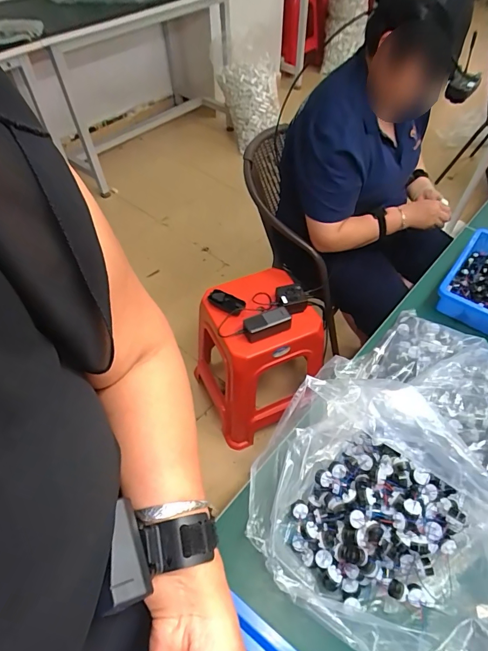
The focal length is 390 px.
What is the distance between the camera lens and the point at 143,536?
0.903 ft

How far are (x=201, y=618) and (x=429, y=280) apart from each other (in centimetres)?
84.4

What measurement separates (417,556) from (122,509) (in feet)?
1.319

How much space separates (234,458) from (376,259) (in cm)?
82.4

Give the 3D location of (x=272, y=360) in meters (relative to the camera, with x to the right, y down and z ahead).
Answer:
(0.084, 0.105, 1.107)

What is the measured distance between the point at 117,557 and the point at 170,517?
45 millimetres

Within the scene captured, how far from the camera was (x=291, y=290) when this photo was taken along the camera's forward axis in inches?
45.37

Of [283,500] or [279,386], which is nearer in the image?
[283,500]

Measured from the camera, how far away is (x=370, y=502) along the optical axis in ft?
1.563

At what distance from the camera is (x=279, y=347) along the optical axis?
107.8 centimetres

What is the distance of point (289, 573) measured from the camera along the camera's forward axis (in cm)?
46.1

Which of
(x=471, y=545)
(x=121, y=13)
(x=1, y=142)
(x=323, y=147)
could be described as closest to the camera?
(x=1, y=142)

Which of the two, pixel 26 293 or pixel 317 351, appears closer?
pixel 26 293

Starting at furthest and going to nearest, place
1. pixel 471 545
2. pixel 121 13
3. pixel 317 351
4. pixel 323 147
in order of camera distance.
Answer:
pixel 121 13, pixel 317 351, pixel 323 147, pixel 471 545

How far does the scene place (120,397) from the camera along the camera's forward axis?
1.016 ft

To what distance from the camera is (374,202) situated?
1.149 m

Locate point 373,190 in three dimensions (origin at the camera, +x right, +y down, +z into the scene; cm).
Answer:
(36.3, -37.1, 109.8)

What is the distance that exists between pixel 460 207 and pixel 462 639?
7.544 ft

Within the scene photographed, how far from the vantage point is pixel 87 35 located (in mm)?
2103

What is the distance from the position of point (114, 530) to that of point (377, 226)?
41.39 inches

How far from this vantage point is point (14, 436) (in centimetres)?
18.2

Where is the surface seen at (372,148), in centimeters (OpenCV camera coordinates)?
(32.2, -43.2, 98.6)
